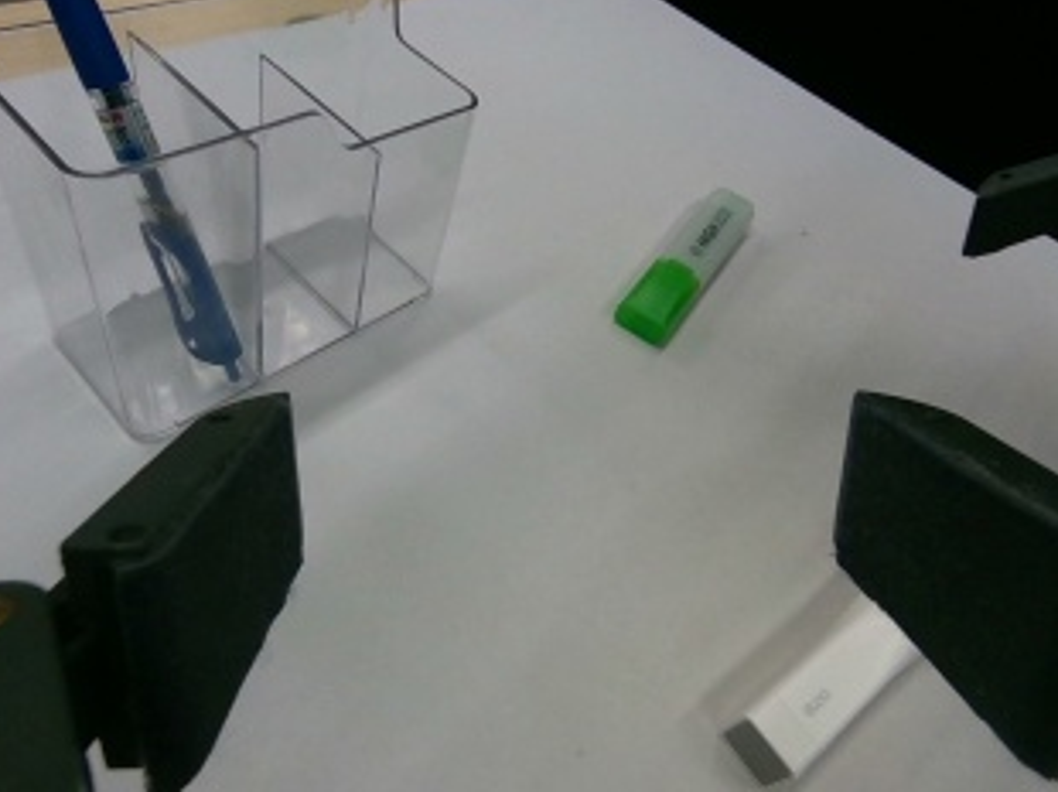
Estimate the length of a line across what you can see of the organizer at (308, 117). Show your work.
Real span ≈ 14.0 cm
Opposite edges: (26, 250), (474, 93)
Apparent span = √((474 - 26)² + (250 - 93)²) = 475 px
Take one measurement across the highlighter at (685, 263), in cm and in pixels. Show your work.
Real span ≈ 2.6 cm
Opposite edges: (662, 247), (709, 281)
Apparent span = √((709 - 662)² + (281 - 247)²) = 58 px
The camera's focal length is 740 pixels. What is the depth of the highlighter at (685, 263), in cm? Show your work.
Distance = focal length · real span / apparent span = 740 · 2.6 / 58 = 33.2 cm
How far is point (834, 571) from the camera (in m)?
0.262
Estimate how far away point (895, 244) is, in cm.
41.1
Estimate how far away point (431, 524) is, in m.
0.236
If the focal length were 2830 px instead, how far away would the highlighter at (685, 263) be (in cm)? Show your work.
Distance = focal length · real span / apparent span = 2830 · 2.6 / 58 = 126.9 cm
